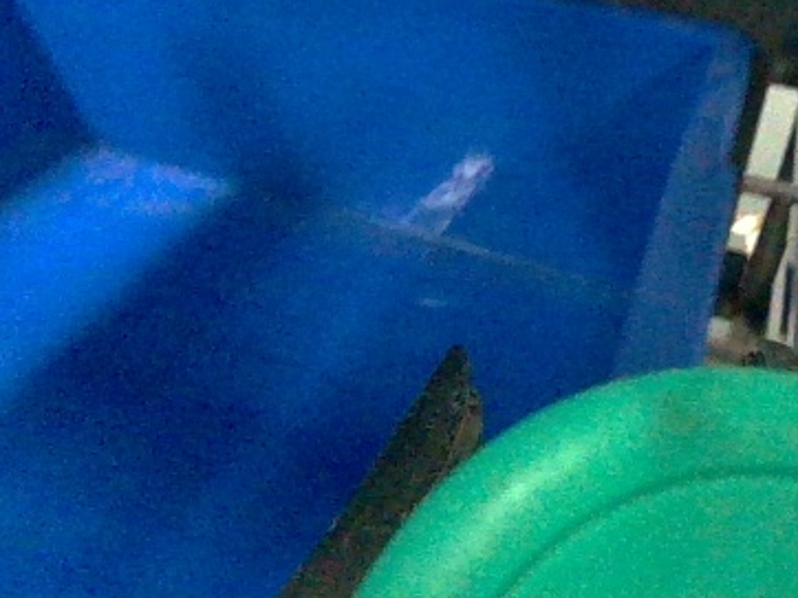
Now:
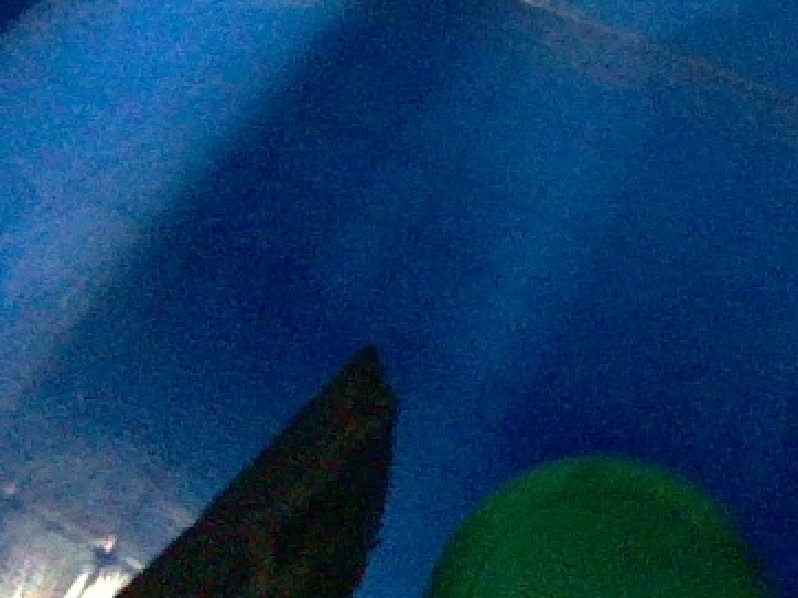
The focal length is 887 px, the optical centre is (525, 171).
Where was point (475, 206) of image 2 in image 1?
[287, 332]
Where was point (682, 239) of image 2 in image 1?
[426, 343]
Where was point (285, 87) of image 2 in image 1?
[158, 268]
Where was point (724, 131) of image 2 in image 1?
[458, 281]
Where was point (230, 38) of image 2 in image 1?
[120, 240]
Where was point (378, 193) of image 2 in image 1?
[220, 327]
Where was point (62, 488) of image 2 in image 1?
out of view
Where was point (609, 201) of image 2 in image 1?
[379, 325]
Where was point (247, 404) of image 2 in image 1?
[120, 456]
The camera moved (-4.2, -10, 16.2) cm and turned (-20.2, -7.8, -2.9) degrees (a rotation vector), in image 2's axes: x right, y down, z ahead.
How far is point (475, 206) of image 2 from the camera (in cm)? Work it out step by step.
In image 1: (287, 332)
Lens distortion: small
Corrected for the turn = (287, 332) rotated by (20.2, 7.8, 2.9) degrees = (414, 7)
Disparity in y = 7 - 206 = -199 px
Pixels from centre = 7 - 171 = -164 px
Depth = (focal length * move down - pixels from centre * move ahead) / disparity = (887 * (-10) - (-164) * 16.2) / (-199) = (-8870 - (-2656.8)) / (-199) = -6213.2 / (-199) = 31.2 cm
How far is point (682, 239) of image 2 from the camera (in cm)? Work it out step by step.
In image 1: (426, 343)
Lens distortion: small
Corrected for the turn = (426, 343) rotated by (20.2, 7.8, 2.9) degrees = (548, 24)
Disparity in y = 24 - 239 = -215 px
Pixels from centre = 24 - 171 = -147 px
Depth = (focal length * move down - pixels from centre * move ahead) / disparity = (887 * (-10) - (-147) * 16.2) / (-215) = (-8870 - (-2381.4)) / (-215) = -6488.6 / (-215) = 30.2 cm
